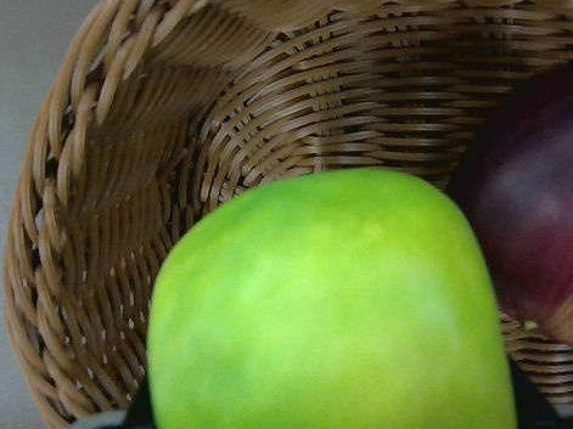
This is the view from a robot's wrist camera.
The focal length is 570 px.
Relative to the TCP, is the dark purple apple near x=562, y=181 off to the right?
=> yep
Along the approach axis, how far is the wicker basket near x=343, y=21 ahead of the jaws?
=> 0.052 m in the pointing direction.
sideways offset the lime green apple near x=324, y=312 vs gripper
=> It's 0.004 m to the left.
Wrist camera view: which way, up or down, to aim the gripper at the wicker basket?
=> Move up in the image.
